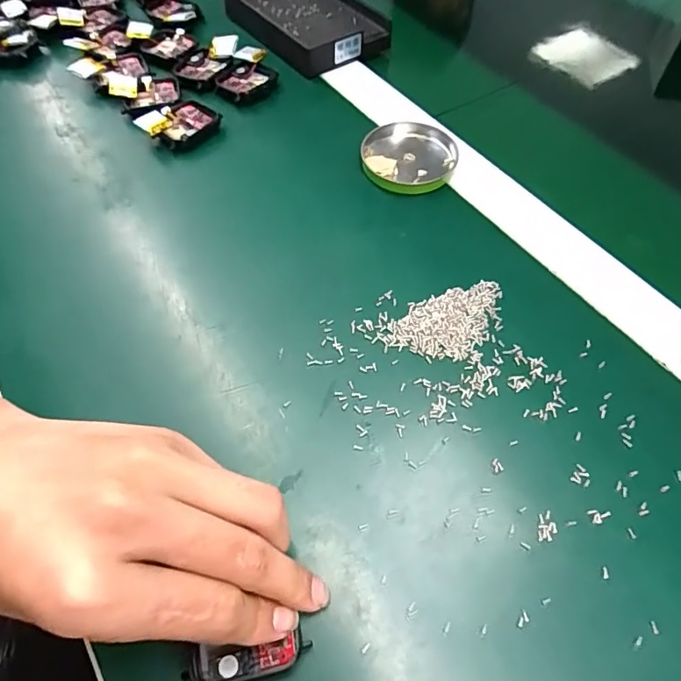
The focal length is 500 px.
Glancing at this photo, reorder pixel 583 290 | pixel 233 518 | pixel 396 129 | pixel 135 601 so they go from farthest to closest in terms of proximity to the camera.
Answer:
pixel 396 129
pixel 583 290
pixel 233 518
pixel 135 601

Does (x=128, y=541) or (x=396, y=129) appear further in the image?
(x=396, y=129)

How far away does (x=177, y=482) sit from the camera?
6.42 inches

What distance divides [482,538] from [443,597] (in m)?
0.03

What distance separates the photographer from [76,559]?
0.443ft

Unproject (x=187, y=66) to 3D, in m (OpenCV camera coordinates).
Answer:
(-0.125, -0.223, 0.404)

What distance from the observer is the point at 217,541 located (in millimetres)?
161

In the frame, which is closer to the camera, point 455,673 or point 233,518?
point 233,518

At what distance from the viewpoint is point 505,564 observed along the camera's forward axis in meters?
0.21

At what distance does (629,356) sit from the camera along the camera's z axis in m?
0.27

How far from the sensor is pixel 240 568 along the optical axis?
16.6 cm

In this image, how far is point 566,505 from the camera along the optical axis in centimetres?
22.8

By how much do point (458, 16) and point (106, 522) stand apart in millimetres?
1478

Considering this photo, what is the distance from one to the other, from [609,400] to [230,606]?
20.5 centimetres

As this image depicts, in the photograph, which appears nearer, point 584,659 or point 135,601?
point 135,601

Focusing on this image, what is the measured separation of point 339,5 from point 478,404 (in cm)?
39.4

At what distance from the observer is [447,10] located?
49.30 inches

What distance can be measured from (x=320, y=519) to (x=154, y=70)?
0.38m

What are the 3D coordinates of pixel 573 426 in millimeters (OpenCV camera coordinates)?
(117, 43, 248)

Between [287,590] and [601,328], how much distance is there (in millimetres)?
216

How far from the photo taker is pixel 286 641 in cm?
19.1

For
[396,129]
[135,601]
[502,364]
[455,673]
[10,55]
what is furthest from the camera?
[10,55]

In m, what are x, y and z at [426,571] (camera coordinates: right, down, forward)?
(0.037, 0.100, 0.214)
